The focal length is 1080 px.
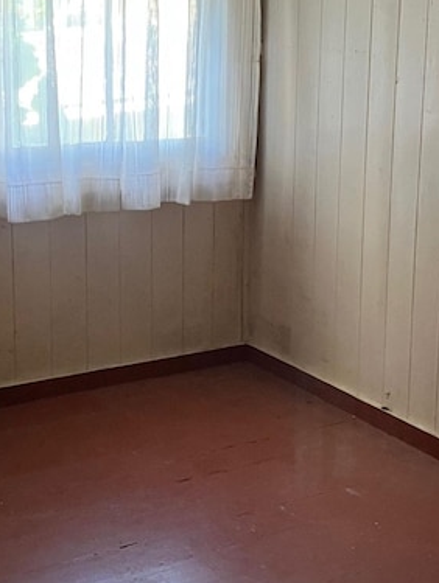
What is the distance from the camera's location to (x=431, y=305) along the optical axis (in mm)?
3405

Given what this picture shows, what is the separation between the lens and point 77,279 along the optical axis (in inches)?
154

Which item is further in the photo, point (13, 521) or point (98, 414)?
point (98, 414)

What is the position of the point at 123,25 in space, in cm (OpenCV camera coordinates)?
(-32, -90, 358)

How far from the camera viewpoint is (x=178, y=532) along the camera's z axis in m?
2.98

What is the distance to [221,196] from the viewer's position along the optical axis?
158 inches

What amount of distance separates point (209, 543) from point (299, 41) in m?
1.83

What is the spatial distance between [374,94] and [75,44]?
1.00 meters

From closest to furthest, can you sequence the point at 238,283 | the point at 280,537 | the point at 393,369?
the point at 280,537
the point at 393,369
the point at 238,283

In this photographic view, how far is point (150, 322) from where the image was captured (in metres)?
4.12

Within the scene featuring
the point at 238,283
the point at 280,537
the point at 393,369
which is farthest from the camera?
the point at 238,283

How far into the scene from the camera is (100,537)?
2.95 m

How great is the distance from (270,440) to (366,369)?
43cm

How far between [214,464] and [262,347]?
96 centimetres

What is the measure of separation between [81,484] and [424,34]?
1718 mm

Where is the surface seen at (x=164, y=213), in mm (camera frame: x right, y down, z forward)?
(-208, -294, 4040)

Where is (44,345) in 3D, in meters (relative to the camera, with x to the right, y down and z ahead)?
(-0.63, 0.19, 3.90)

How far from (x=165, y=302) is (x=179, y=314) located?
84mm

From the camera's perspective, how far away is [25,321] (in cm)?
385

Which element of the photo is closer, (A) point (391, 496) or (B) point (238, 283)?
(A) point (391, 496)

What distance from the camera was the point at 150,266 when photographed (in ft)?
13.3

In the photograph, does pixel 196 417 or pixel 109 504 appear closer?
pixel 109 504

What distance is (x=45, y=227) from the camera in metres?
3.81
